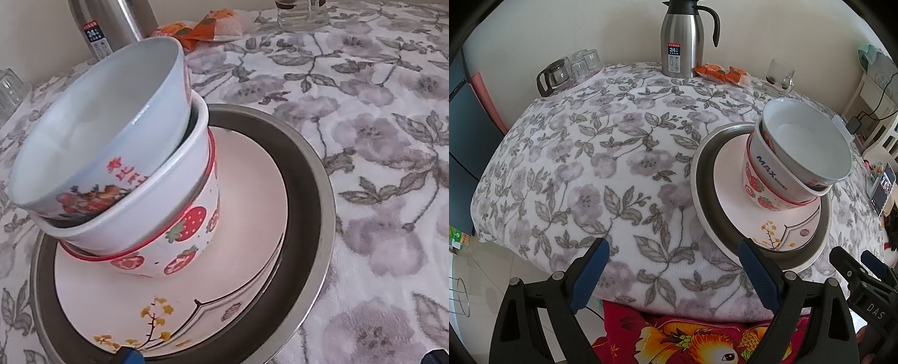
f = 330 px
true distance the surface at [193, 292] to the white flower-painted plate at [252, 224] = 2 in
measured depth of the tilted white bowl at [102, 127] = 7 in
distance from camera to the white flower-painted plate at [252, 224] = 8 in
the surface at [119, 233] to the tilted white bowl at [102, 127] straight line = 3 in
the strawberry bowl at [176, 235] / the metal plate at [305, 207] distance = 3 in
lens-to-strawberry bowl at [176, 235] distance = 7 in
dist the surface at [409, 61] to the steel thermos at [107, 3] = 18 in
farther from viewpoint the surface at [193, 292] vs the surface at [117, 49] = The surface at [117, 49]
